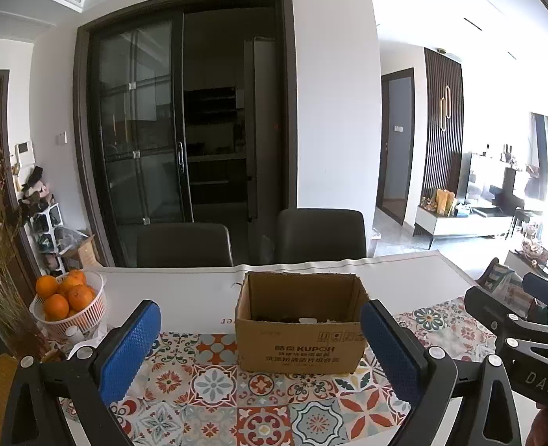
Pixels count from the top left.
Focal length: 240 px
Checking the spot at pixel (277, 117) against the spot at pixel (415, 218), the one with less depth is the spot at pixel (277, 117).
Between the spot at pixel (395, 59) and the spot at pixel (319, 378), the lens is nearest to the spot at pixel (319, 378).
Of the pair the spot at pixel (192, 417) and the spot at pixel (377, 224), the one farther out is the spot at pixel (377, 224).
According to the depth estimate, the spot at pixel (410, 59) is 219 cm from the camera.
